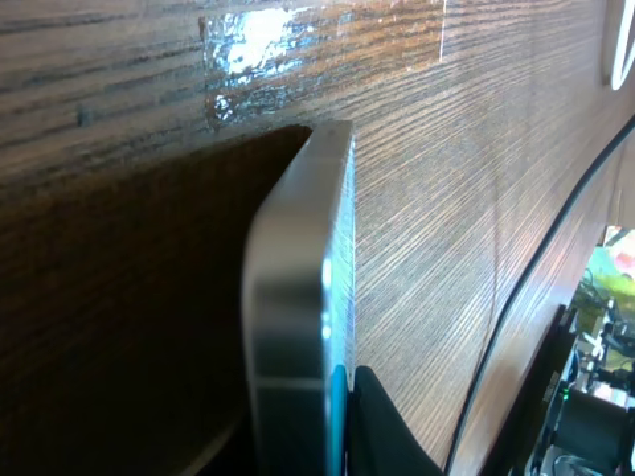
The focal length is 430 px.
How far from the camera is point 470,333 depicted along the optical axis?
23.1 cm

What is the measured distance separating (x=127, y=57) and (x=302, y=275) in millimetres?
42

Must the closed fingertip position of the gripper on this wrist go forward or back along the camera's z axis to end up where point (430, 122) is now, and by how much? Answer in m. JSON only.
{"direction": "forward", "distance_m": 0.043}

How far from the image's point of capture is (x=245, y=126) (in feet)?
0.264

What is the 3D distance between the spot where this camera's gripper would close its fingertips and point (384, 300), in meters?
0.053

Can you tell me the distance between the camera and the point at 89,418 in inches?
2.70

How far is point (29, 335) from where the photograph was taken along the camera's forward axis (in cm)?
5.9

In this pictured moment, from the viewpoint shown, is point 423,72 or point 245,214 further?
point 423,72

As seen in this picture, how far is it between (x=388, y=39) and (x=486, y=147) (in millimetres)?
94

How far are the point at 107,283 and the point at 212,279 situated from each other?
0.066ft

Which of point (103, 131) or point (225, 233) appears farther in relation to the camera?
point (225, 233)

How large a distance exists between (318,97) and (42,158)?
2.23 inches

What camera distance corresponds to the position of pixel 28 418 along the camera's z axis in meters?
0.061

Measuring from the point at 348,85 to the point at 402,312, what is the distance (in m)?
0.086

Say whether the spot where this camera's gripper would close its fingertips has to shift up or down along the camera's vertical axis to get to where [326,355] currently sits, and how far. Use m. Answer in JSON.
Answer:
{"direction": "up", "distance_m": 0.021}

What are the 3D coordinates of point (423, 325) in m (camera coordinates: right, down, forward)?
(0.043, 0.036, 0.174)

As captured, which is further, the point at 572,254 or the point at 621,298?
the point at 621,298

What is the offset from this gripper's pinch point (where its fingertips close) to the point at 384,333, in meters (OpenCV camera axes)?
(0.024, -0.001, 0.052)

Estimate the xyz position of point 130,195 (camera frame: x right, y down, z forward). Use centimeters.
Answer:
(-2.9, -0.7, 6.6)

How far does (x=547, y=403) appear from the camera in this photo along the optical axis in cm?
41.6

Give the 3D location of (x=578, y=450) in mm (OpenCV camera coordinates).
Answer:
(250, 203, 404)

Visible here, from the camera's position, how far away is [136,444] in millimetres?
77

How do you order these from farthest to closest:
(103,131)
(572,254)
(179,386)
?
(572,254)
(179,386)
(103,131)

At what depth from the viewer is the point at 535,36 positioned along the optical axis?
0.672 ft

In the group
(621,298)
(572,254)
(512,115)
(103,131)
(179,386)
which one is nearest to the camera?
(103,131)

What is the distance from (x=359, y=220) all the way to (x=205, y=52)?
6.2cm

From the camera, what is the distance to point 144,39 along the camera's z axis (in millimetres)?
62
